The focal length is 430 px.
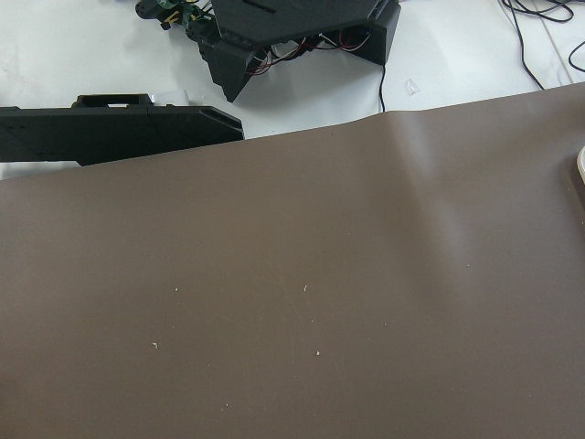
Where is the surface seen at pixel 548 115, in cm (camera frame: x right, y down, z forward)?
(33.9, -14.1, 56.2)

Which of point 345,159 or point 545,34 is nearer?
point 345,159

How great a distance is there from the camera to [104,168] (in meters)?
0.536

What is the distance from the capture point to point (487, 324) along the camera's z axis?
1.554 feet

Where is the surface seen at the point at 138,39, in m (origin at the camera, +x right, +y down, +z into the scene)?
(-0.265, -0.313, 0.729)

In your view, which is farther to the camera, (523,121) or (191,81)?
(191,81)

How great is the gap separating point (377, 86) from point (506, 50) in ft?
0.782

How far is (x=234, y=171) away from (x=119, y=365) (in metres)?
0.258

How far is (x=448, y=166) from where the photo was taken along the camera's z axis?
537mm

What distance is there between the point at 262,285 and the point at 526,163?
366 millimetres

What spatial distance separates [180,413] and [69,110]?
0.371 meters

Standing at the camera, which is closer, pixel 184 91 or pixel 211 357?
pixel 211 357

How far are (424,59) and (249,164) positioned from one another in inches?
15.23

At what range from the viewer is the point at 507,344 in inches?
18.37

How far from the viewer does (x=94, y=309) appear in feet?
1.570

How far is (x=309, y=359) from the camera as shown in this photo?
1.513 feet

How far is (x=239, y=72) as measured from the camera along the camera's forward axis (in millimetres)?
600

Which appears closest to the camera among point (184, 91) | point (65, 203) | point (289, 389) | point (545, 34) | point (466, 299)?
point (289, 389)

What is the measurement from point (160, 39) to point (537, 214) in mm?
641

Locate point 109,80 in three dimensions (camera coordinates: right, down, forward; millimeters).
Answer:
(-304, -233, 702)

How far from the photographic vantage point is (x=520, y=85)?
0.702 m

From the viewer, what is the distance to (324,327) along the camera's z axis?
1.549 feet

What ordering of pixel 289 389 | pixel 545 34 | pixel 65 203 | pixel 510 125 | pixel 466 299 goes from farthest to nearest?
pixel 545 34
pixel 510 125
pixel 65 203
pixel 466 299
pixel 289 389
